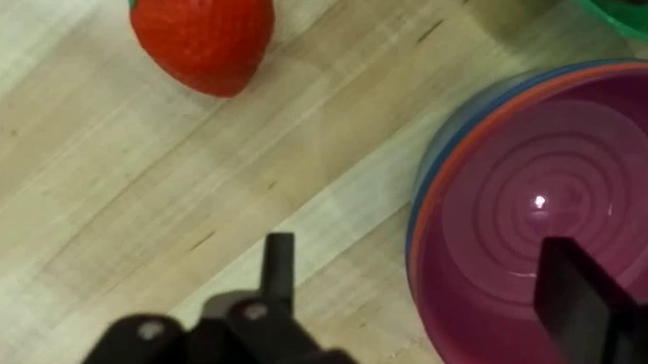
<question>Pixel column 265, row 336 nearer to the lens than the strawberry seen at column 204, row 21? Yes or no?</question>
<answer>yes</answer>
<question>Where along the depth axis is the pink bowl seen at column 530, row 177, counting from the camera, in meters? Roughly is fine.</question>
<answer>0.24 meters</answer>
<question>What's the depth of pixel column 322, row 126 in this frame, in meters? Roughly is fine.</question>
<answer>0.24 meters</answer>
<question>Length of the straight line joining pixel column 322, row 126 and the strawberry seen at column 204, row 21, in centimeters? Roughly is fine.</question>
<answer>7 centimeters</answer>
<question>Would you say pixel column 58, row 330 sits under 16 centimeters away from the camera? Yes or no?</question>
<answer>no</answer>
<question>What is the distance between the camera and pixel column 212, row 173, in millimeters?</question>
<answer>245 millimeters</answer>
